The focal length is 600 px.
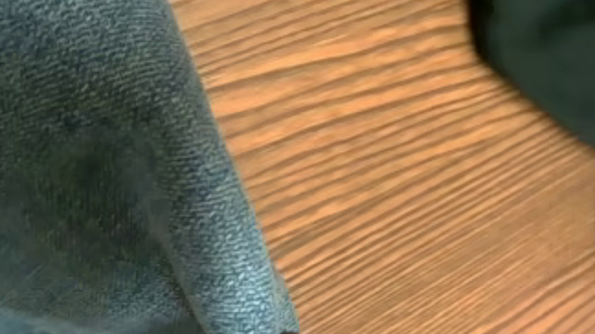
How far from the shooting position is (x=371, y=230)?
0.275 meters

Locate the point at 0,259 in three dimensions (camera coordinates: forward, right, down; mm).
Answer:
(106, -55, 17)

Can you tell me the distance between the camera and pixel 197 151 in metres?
0.083

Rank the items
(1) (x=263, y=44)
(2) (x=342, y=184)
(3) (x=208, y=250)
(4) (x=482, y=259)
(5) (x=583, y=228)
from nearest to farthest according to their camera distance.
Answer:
(3) (x=208, y=250) < (1) (x=263, y=44) < (2) (x=342, y=184) < (4) (x=482, y=259) < (5) (x=583, y=228)

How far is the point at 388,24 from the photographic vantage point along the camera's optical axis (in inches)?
10.60

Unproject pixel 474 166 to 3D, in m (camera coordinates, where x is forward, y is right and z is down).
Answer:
(0.307, 0.088, -0.001)

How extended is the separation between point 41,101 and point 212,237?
3.2 cm

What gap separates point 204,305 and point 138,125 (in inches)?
1.05

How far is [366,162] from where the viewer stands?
27.0 cm

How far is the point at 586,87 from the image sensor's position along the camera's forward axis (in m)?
0.324

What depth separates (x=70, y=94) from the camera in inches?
3.28

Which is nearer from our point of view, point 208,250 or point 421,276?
point 208,250

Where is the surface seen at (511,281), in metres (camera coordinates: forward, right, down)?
(0.330, 0.113, 0.061)

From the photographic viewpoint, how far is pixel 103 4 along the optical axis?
3.03 inches

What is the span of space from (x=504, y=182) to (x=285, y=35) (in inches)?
5.90

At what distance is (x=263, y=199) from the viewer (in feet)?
0.797

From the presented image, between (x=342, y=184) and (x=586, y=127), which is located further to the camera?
(x=586, y=127)

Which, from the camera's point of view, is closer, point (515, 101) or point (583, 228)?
point (515, 101)

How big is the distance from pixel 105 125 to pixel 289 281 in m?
0.178

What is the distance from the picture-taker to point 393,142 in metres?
0.277

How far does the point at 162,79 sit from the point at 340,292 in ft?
0.666

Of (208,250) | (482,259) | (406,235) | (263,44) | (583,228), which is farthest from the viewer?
(583,228)

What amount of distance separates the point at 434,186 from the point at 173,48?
0.229 m
